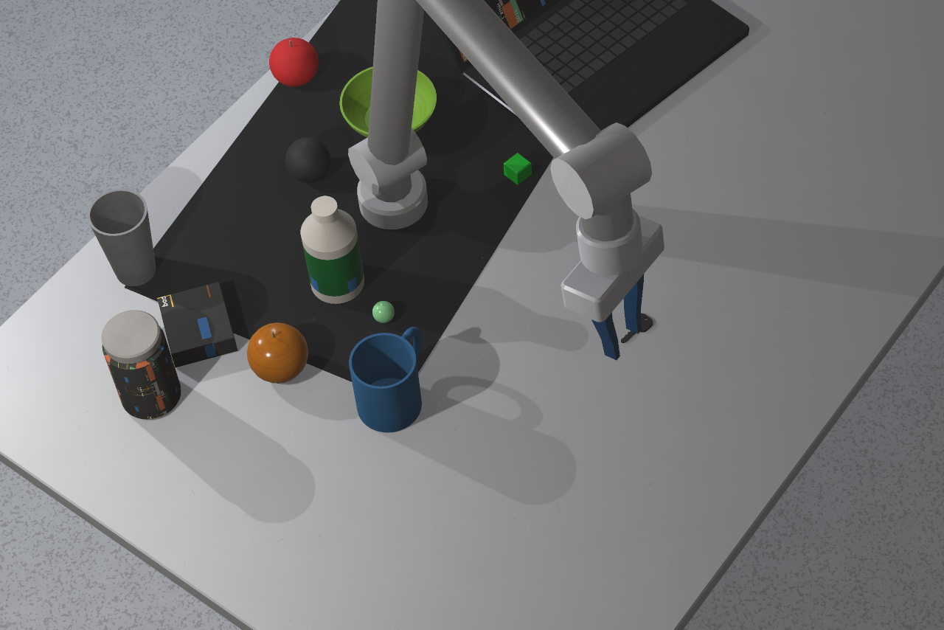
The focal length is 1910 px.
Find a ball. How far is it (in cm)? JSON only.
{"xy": [383, 311], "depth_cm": 223.1}
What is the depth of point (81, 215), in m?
3.174
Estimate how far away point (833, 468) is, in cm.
282.3
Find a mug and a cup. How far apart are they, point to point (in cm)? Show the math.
Mug: pixel (387, 369), depth ≈ 218.6 cm
Cup: pixel (124, 234), depth ≈ 220.4 cm
Gap in the image plane ≈ 34.2 cm
Depth gap = 220.4 - 218.6 = 1.8 cm
Straight-line distance = √(gap in the image plane² + depth gap²) = √(34.2² + 1.8²) = 34.2 cm
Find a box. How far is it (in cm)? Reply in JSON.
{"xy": [197, 324], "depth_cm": 222.7}
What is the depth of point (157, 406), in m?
2.166
